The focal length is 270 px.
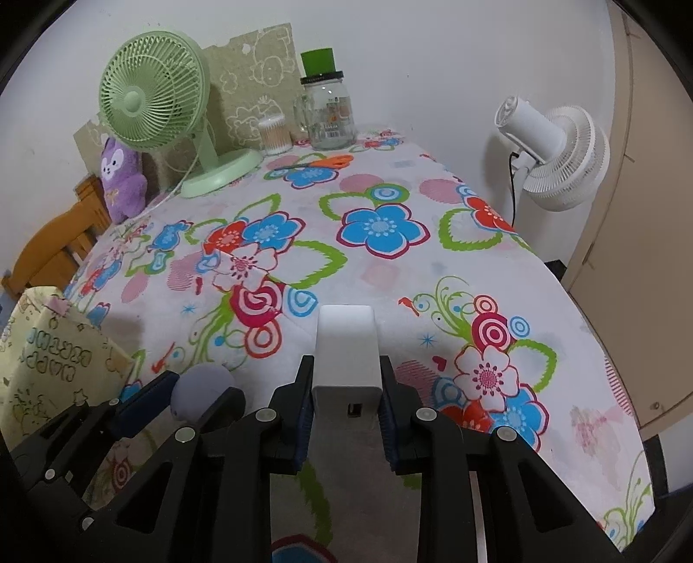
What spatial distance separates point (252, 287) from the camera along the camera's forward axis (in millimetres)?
207

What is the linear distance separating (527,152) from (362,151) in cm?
38.4

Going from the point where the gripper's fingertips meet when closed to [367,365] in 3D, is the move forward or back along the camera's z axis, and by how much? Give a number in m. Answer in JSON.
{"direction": "back", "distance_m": 0.033}

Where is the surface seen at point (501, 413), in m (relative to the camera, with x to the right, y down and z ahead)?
(0.084, 0.062, 0.113)

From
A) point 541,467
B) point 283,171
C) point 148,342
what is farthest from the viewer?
point 283,171

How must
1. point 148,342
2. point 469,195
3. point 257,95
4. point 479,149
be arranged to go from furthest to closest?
point 479,149, point 257,95, point 469,195, point 148,342

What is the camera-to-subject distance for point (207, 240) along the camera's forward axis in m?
0.273

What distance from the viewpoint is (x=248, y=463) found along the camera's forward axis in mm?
56

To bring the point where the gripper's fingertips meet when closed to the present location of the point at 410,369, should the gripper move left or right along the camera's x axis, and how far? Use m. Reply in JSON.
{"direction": "right", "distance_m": 0.036}

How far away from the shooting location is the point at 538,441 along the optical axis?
97 mm

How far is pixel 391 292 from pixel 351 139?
35.2cm

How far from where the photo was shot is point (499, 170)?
0.612 metres

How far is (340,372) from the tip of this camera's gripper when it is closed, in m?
0.036

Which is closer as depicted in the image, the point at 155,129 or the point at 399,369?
the point at 399,369

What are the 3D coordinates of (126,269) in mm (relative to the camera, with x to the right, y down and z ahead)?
(-302, -38, 279)

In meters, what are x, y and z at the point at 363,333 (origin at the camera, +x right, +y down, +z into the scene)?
(0.008, 0.015, 0.110)

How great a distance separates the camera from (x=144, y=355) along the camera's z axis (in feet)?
0.580

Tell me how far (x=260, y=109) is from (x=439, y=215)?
0.461m

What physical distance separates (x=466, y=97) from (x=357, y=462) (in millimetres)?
717

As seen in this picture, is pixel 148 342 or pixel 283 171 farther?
pixel 283 171

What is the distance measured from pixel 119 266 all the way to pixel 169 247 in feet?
0.376

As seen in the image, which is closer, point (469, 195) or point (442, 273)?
point (442, 273)

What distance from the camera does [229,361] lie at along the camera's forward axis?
0.163 meters

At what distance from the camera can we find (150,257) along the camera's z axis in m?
0.282

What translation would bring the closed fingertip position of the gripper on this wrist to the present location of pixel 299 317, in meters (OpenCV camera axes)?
(-0.031, -0.023, 0.050)

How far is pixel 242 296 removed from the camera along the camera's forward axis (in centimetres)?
20.1

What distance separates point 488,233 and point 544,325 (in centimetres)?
10.2
